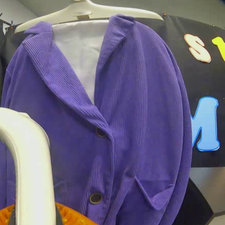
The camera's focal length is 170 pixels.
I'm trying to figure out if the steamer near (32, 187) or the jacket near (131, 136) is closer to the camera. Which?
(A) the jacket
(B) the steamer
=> B
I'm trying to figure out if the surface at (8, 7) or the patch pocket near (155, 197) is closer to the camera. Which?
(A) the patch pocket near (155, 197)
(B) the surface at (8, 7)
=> A
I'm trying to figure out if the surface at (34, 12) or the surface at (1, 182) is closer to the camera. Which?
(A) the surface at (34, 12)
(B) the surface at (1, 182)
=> B
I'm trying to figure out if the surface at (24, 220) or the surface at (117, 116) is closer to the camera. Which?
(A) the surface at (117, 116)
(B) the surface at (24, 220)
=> B
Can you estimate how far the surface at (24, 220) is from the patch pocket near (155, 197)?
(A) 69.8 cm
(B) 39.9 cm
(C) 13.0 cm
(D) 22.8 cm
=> D
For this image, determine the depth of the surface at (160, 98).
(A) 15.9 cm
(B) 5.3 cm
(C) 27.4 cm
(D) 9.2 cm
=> C
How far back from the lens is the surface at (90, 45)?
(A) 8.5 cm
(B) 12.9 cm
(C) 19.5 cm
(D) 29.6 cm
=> D
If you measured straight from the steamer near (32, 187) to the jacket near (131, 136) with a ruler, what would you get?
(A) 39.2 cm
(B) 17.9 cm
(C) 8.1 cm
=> B
